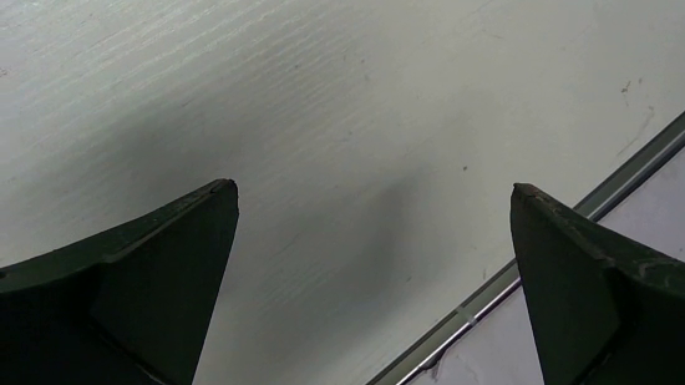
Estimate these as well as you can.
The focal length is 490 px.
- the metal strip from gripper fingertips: 0.145 meters
